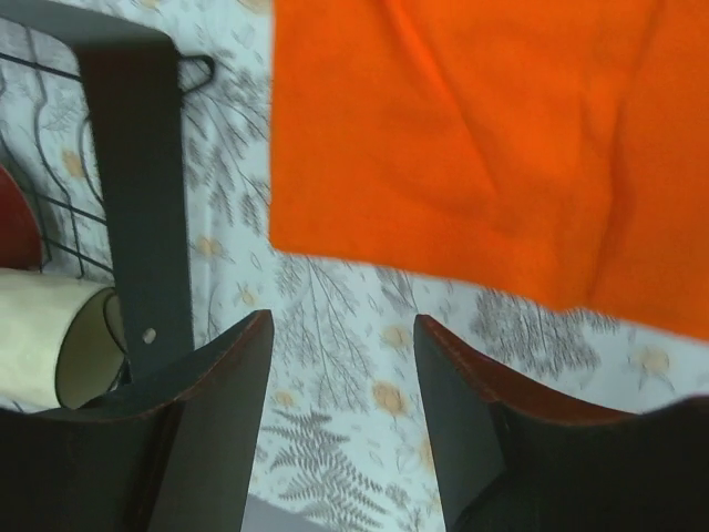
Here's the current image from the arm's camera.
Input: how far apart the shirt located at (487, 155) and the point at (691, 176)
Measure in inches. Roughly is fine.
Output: 3 inches
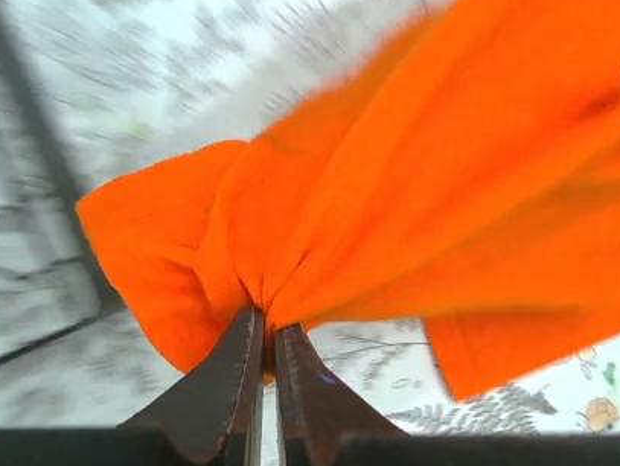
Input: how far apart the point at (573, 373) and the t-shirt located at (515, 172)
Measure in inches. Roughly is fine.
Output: 6 inches
